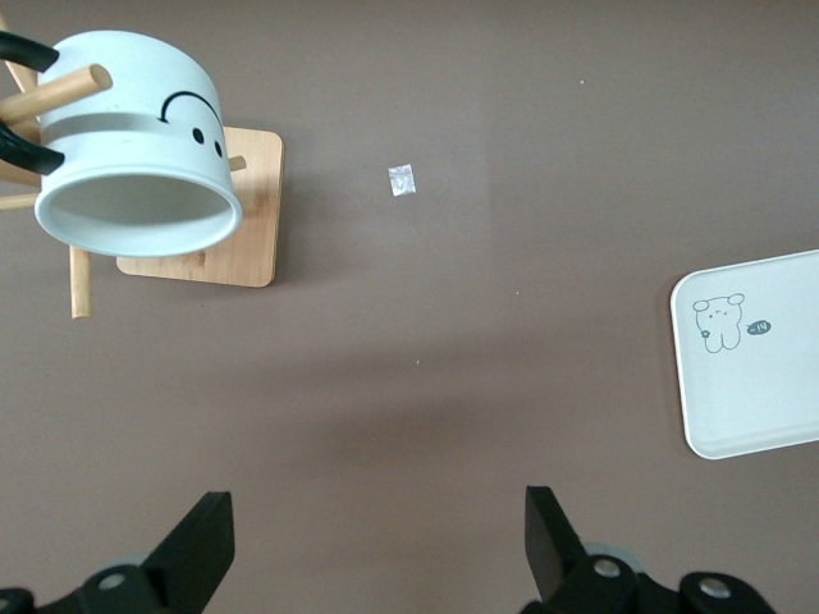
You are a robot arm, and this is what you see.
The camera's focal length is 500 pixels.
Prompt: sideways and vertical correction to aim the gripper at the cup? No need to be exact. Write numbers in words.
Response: One hundred twenty-one millimetres left, one hundred thirty-seven millimetres up.

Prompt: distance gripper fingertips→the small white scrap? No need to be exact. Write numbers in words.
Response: Four hundred nineteen millimetres.

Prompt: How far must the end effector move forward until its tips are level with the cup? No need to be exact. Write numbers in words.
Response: Eighty millimetres.

